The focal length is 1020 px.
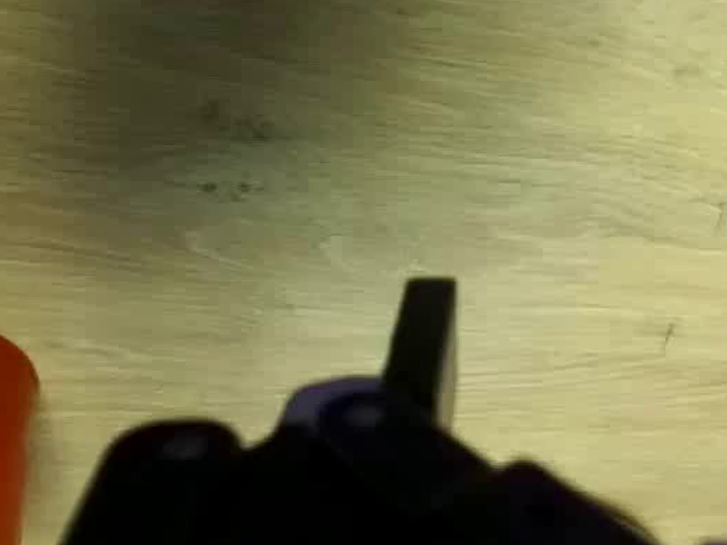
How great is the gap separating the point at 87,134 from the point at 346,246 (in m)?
0.103

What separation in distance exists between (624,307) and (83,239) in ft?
0.723

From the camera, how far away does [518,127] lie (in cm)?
38.0

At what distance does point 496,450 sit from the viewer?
1.583 feet

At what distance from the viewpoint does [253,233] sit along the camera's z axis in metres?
0.403

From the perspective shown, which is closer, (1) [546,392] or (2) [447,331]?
(2) [447,331]

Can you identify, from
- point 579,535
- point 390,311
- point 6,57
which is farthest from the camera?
point 390,311

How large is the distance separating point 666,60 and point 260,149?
0.153m

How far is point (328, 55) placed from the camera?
36.0cm

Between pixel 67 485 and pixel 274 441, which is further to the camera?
pixel 67 485

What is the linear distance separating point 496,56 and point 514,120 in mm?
28

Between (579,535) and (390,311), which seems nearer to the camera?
(579,535)

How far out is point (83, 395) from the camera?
44.5 centimetres

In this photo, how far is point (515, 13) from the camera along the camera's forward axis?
35.3 centimetres

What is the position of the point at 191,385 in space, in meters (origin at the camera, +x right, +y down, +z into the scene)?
(-0.070, 0.047, 0.446)

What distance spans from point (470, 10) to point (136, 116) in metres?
0.122

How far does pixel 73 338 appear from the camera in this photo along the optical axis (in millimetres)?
427

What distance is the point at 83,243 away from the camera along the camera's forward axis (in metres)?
0.401

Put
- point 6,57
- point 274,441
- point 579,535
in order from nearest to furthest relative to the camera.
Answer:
point 579,535
point 274,441
point 6,57

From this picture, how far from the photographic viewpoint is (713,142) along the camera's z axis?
38.7cm

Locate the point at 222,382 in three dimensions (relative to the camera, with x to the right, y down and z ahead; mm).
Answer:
(-57, 46, 446)

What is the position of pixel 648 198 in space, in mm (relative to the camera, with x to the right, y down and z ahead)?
(115, -30, 402)

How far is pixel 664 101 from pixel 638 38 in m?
0.029
